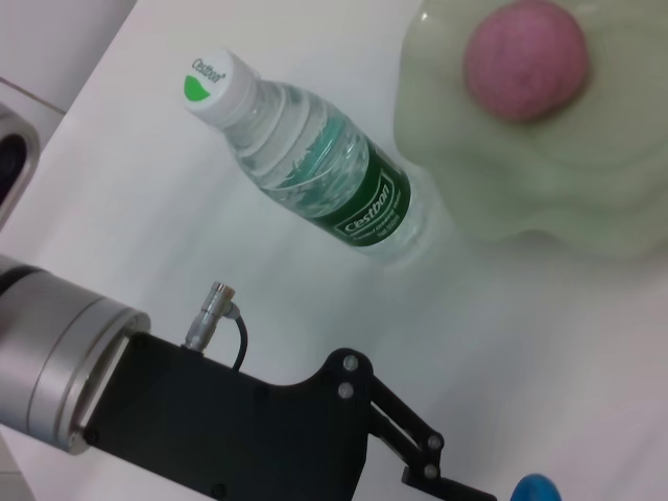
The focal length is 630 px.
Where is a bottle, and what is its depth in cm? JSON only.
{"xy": [313, 172], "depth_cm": 31.6}
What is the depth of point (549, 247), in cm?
35.6
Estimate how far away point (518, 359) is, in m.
0.346
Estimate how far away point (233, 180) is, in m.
0.508
